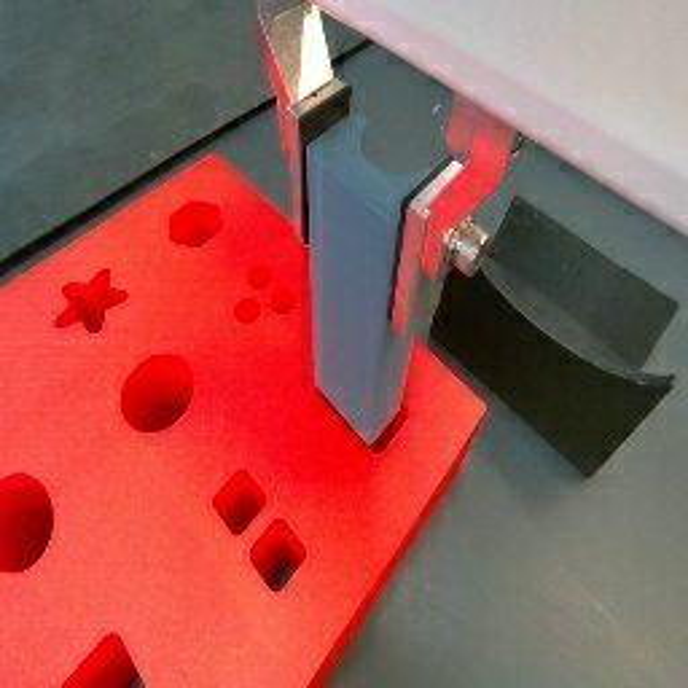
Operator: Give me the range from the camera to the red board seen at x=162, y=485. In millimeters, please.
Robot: About 184 mm.
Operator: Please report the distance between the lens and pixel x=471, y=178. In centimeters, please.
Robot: The depth is 9.7 cm.
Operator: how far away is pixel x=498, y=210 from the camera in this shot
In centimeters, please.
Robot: It's 36.3 cm away.
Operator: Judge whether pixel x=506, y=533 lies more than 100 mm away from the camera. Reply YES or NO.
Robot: YES
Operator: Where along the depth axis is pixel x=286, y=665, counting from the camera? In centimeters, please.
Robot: Pixel x=286, y=665 sits about 15.4 cm away.
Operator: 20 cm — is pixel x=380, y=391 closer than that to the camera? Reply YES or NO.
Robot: YES
